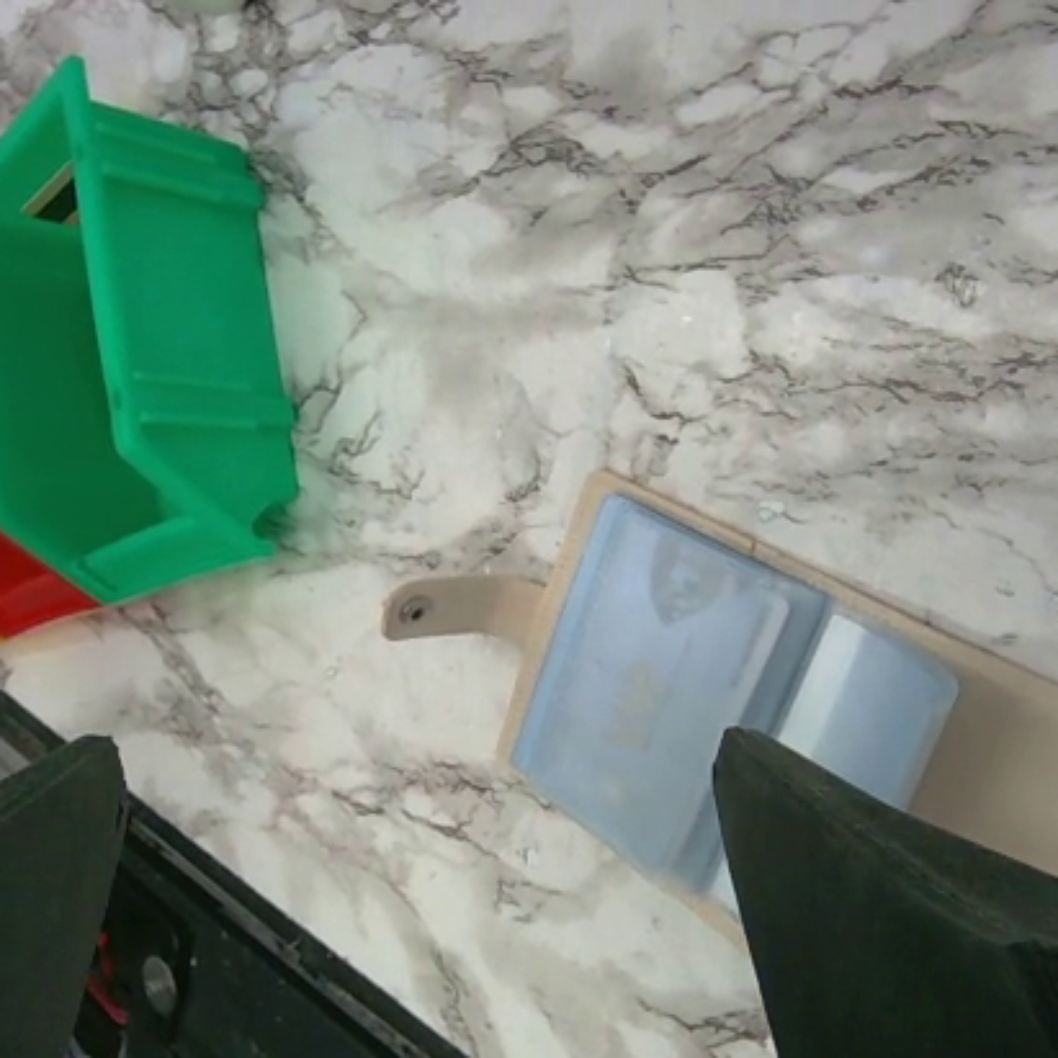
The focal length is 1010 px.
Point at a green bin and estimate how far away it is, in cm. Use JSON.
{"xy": [132, 410], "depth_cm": 34.1}
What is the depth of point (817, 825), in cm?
10.6
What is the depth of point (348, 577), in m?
0.39
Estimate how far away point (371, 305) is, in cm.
36.7
